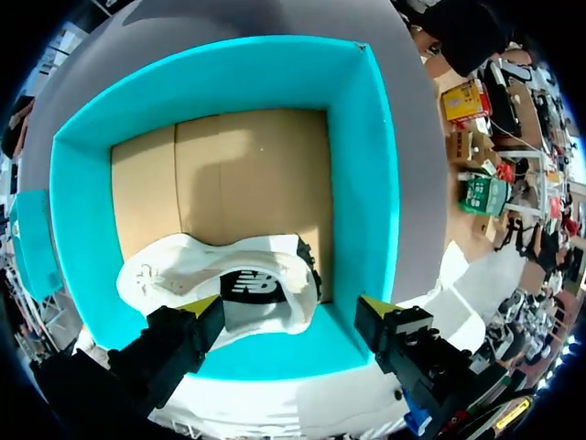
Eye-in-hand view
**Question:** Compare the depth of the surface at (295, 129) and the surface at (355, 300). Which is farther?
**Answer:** It's the surface at (295, 129).

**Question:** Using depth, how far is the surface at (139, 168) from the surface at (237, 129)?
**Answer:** My estimate is 6.5 inches.

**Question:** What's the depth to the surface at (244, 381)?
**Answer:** 5.5 inches from the camera.

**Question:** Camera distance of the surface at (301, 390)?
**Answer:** That's 28.0 inches.

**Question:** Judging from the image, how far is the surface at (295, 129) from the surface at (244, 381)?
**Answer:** The distance is about 11.6 inches.

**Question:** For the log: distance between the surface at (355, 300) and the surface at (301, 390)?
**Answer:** Close to 35.9 inches.

